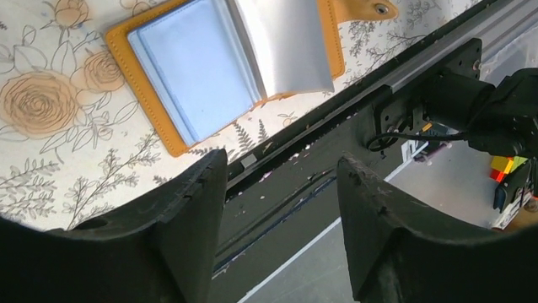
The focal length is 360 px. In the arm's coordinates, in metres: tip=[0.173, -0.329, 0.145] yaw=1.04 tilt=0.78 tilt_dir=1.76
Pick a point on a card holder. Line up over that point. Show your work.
Card holder: at (341, 8)
Spot straight below the gripper: (170, 83)
Error right in the picture ≈ 0.124 m
Error up in the picture ≈ 0.043 m
Picture right, in the arm's axes = (cos(yaw), sin(yaw)) = (cos(1.04), sin(1.04)) = (0.506, 0.862)
Picture up, in the arm's axes = (-sin(yaw), cos(yaw)) = (-0.862, 0.506)
Move = error right × picture right + error up × picture up = 0.124 × (0.506, 0.862) + 0.043 × (-0.862, 0.506) = (0.026, 0.129) m
Target = tip + move = (0.173, -0.329) + (0.026, 0.129) = (0.199, -0.200) m
Distance to move = √(0.026² + 0.129²) = 0.132 m
Lined up before moving (within 0.02 m)? 0.132 ≥ 0.02, so no
